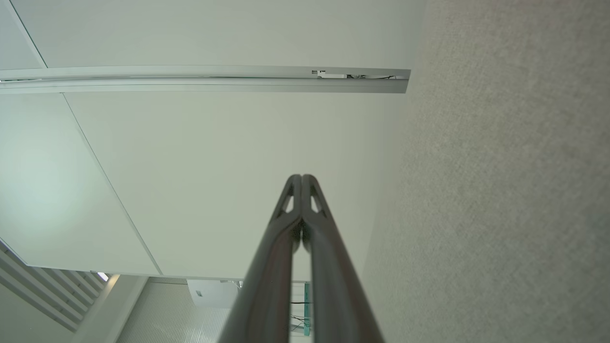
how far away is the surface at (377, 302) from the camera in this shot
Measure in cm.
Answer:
45.4 centimeters.
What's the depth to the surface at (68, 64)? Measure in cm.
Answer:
64.5 centimeters.
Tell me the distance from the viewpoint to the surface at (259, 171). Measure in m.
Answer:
0.845 meters.
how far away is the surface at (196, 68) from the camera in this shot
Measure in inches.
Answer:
25.6 inches.
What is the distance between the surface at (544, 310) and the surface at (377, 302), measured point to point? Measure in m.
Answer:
0.368 meters.
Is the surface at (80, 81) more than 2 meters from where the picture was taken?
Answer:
No.
